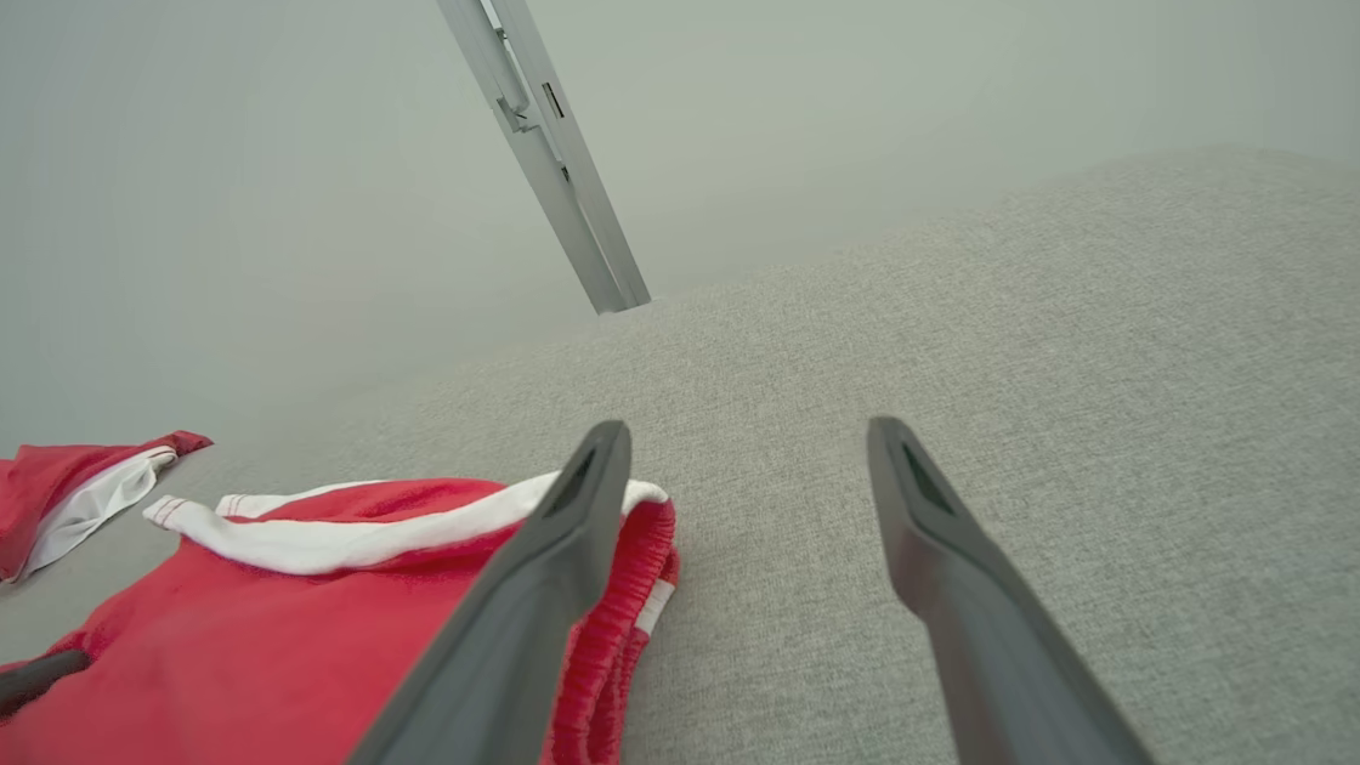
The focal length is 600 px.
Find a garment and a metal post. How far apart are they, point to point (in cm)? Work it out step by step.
Garment: at (254, 634), depth ≈ 20.9 cm
Metal post: at (537, 124), depth ≈ 63.8 cm
Difference across the image ≈ 37.3 cm
Depth difference = 63.8 − 20.9 = 42.9 cm
Distance = √(difference across the image² + depth difference²) = √(37.3² + 42.9²) = 56.8 cm
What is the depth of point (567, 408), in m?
0.328
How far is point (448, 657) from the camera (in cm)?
6.4
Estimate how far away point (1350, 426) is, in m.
0.182
